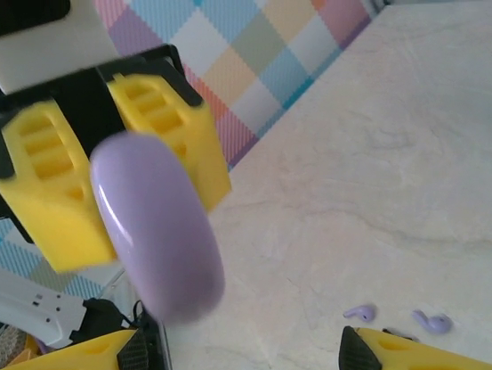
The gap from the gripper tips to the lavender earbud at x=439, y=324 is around 286 mm.
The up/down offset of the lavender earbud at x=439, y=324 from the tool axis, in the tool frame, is 150 mm down.
